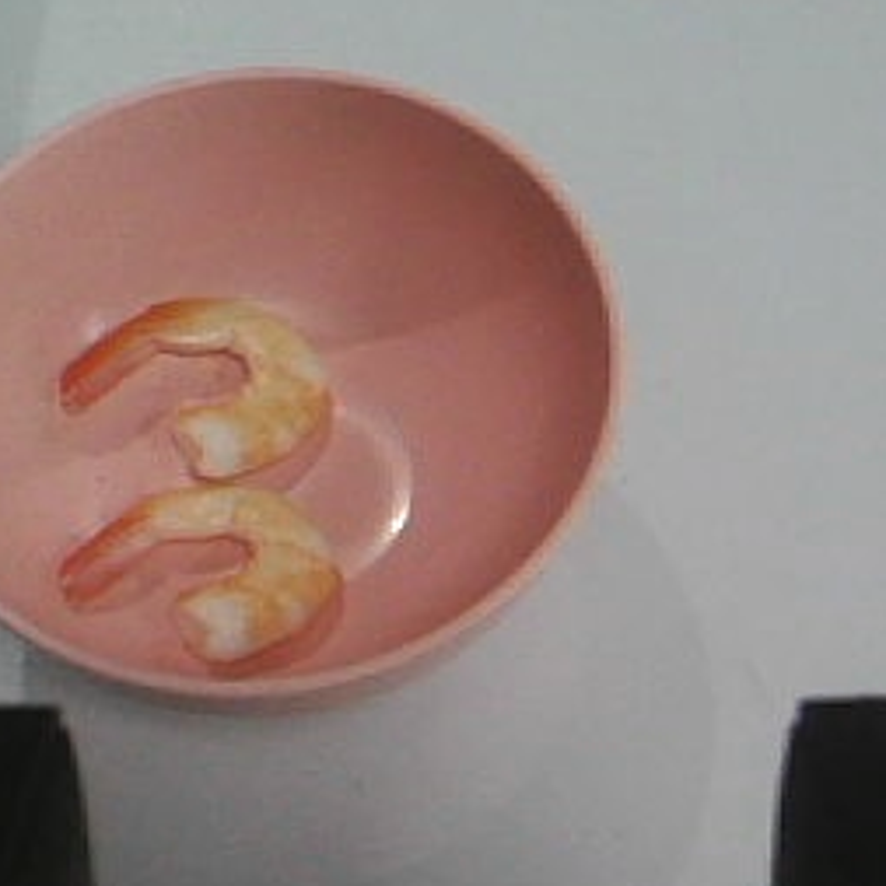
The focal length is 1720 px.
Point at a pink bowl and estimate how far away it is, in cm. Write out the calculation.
Pixel: (337, 197)
Edge pixels: (106, 673), (398, 91)
Apparent size = sqrt((398 - 106)**2 + (673 - 91)**2) = 651 px
Physical size ~ 13.0 cm
Depth = focal length * physical size / apparent size = 1720 * 13.0 / 651 = 34.3 cm
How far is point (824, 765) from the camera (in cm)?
10.4
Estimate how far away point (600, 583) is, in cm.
35.8
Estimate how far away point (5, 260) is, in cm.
34.4
